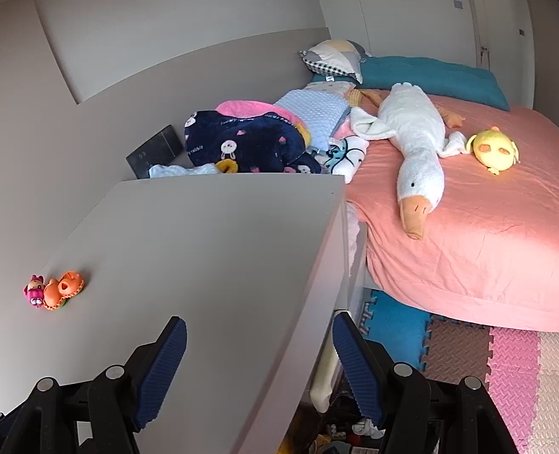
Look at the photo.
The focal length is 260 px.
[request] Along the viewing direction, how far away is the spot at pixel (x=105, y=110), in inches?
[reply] 17.3 inches
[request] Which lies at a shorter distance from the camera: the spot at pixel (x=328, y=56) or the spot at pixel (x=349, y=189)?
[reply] the spot at pixel (x=349, y=189)
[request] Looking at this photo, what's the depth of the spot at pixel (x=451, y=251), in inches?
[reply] 23.8 inches
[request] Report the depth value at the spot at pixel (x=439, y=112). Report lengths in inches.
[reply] 38.8 inches
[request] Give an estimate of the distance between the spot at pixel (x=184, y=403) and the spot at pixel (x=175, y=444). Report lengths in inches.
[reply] 1.4 inches
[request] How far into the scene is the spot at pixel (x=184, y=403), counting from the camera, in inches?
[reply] 5.9 inches
